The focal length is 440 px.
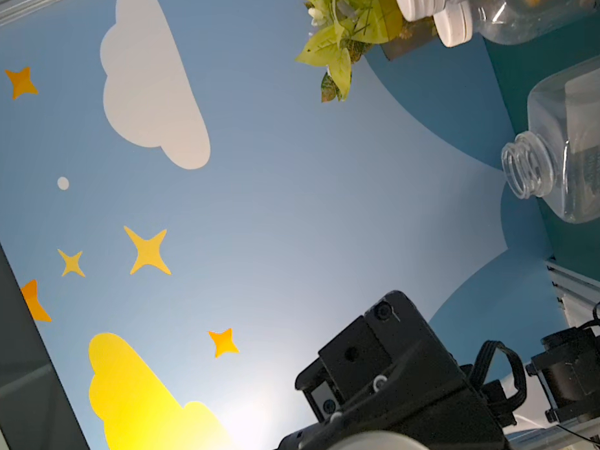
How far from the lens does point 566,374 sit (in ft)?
1.39

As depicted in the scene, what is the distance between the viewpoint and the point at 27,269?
98.4 cm

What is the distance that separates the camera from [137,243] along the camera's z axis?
91.4 cm

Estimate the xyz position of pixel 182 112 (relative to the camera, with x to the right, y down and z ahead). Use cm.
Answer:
(-20.5, -19.2, 86.5)

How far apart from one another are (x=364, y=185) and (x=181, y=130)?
0.35 meters

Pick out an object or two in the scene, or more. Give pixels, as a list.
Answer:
- bright glare (254, 419)

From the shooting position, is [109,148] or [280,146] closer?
[280,146]

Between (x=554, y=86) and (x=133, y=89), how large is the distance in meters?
0.79

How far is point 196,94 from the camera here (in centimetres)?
85.5

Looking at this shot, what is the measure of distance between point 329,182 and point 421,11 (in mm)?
596

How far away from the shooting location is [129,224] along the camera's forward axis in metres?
0.91

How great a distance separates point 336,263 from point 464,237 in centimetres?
24.7

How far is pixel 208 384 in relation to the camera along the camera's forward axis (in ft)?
3.00

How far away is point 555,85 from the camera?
0.25 metres

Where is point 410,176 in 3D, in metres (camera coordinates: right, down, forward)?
(0.207, -0.084, 0.783)

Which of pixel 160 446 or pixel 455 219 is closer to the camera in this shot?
pixel 455 219

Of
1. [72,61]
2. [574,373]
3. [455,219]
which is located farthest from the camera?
[72,61]

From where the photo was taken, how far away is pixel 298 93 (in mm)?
814
